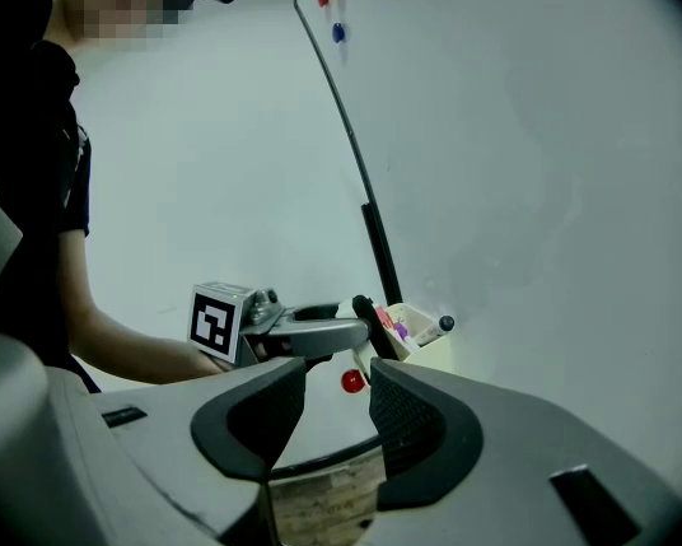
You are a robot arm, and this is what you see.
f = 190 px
So how far away from us is the point at (211, 301) in this picture? About 6.5 in from the camera.
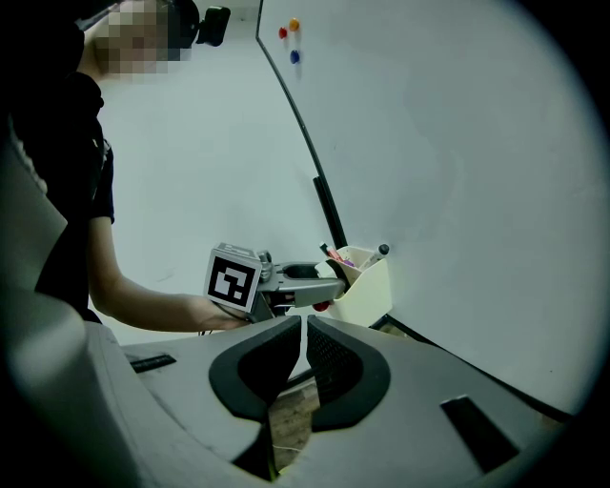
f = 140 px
So how far away from us is the point at (381, 232) in this picture? About 7.8 in from the camera.
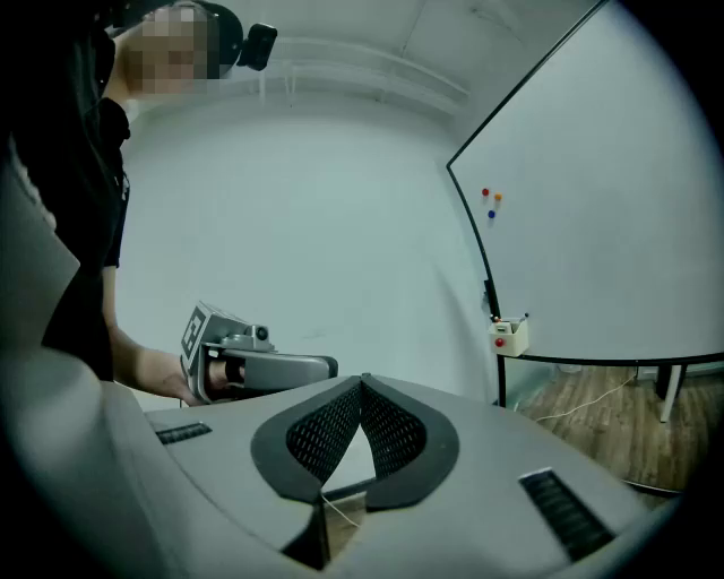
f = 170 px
So how far away from us is the point at (410, 178) in this picture? About 47.6 in from the camera.
